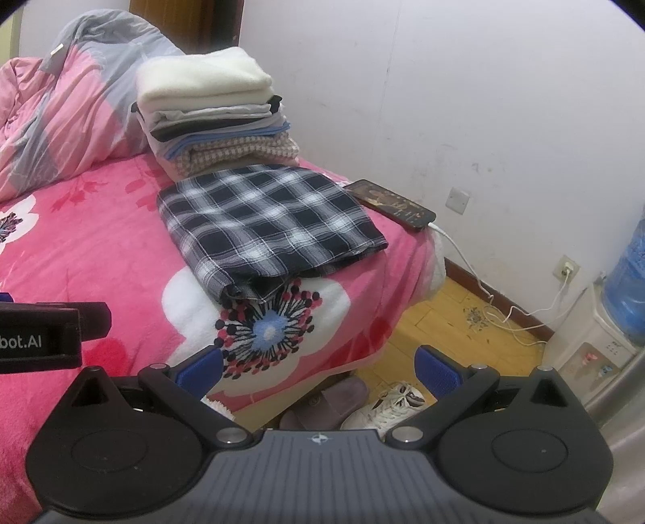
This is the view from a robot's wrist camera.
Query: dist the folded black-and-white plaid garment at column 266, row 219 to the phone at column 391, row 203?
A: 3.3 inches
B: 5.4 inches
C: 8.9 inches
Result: C
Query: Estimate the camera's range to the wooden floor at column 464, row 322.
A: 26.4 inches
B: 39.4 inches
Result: B
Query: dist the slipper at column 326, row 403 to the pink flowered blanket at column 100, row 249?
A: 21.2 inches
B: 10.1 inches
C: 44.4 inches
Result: A
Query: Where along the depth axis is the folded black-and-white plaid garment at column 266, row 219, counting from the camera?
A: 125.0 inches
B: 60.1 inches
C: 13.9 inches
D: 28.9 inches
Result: C
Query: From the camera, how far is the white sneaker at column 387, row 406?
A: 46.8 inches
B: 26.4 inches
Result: B
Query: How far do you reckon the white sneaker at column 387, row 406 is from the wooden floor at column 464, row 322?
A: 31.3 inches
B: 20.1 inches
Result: B
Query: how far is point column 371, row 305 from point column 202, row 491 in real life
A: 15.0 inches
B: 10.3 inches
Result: A
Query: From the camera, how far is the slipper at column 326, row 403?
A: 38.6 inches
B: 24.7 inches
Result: B
